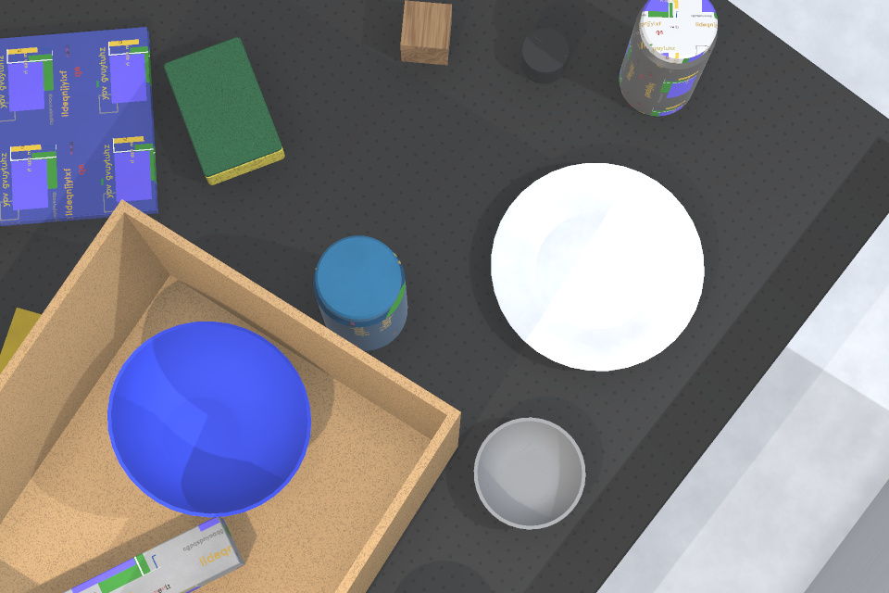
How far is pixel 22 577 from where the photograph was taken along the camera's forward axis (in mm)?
1404

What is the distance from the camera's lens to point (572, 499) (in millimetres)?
1398

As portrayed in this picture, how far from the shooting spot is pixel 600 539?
141.5 cm

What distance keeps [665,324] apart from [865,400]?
0.893 m

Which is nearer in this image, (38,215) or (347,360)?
(347,360)

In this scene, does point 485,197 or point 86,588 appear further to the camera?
point 485,197

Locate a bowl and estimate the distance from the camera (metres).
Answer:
(530,473), 1.423 metres

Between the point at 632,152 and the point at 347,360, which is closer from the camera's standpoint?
the point at 347,360

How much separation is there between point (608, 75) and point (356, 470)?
1.376 feet

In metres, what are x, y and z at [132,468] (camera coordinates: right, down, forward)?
(-0.254, 0.140, 1.359)

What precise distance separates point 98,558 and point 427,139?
0.462 m

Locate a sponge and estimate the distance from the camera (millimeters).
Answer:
[224, 110], 1457 millimeters

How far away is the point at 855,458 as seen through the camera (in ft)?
7.294

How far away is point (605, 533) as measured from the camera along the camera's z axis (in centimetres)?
141.7

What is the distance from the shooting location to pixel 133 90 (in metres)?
1.483

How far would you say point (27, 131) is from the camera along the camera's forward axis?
4.839 ft

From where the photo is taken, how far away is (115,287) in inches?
52.44

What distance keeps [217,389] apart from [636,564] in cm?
92.7

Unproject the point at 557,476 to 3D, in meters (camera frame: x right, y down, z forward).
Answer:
(0.097, 0.154, 1.421)
